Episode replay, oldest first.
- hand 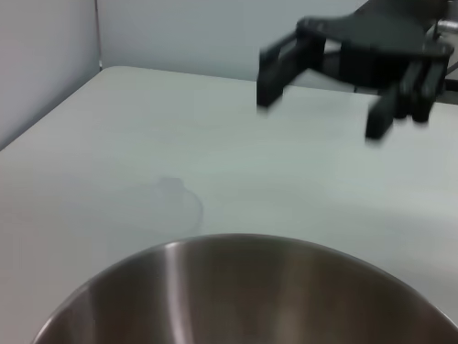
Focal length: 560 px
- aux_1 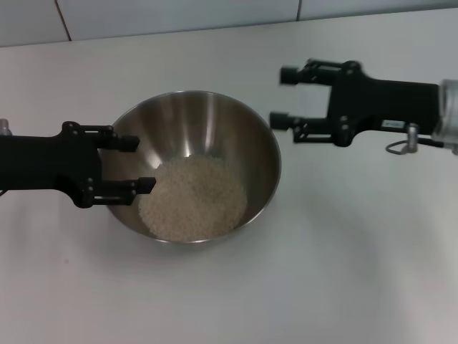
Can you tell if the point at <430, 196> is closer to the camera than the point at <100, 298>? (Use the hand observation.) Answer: no
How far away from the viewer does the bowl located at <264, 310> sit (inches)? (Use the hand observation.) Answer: Somewhere near 14.0 inches.
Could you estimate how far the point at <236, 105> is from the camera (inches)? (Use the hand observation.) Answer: 29.0 inches.
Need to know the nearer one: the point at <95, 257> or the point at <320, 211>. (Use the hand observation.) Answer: The point at <95, 257> is nearer.
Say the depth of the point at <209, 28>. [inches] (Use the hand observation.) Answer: About 31.7 inches.
